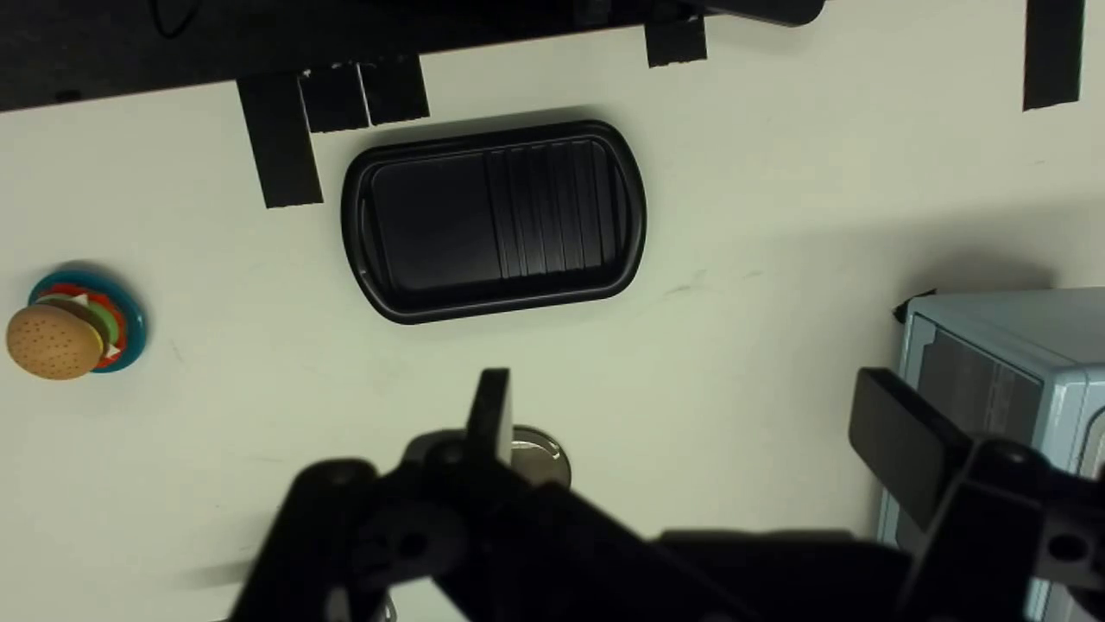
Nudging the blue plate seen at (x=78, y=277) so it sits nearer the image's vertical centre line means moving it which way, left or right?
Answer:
right
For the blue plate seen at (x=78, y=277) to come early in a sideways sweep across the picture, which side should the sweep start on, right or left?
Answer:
left
